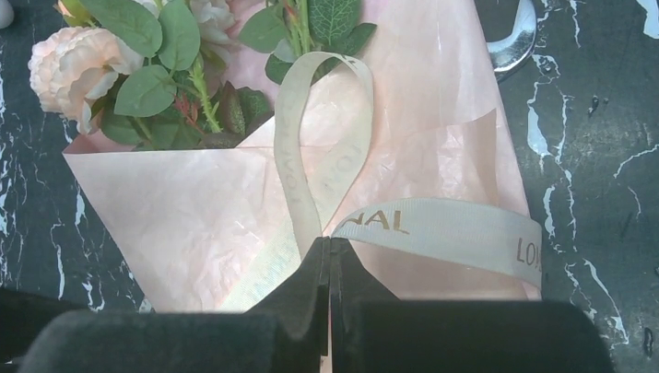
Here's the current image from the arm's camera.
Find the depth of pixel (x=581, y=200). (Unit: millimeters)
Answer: 199 millimeters
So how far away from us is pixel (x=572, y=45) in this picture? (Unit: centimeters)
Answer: 20.2 centimeters
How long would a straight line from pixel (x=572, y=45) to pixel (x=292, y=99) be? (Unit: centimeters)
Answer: 15.3 centimeters
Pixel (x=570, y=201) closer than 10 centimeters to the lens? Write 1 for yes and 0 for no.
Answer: 0
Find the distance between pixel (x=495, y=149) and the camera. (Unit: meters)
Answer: 0.184 meters
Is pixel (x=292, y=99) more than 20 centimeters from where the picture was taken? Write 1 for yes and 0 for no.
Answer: 1
